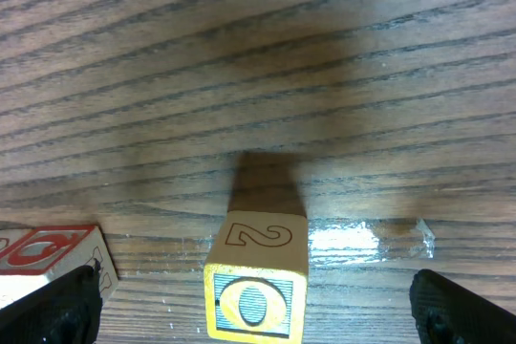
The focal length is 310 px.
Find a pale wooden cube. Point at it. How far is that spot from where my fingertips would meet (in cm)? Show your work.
Where the fingertips would meet: pixel (262, 284), depth ~ 9.5 cm
Pale wooden cube: pixel (256, 267), depth ~ 8.7 cm
Forward = object depth - fingertip depth = 8.7 - 9.5 = -0.8 cm
Right of the fingertips ~ -0.2 cm
Down from the fingertips ~ -0.8 cm
Total distance = sqrt(forward**2 + right**2 + down**2) = sqrt((-0.8)**2 + (-0.2)**2 + (-0.8)**2) = 1.1 cm
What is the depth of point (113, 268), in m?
0.132
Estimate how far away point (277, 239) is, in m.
0.099
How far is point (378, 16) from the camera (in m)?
0.084
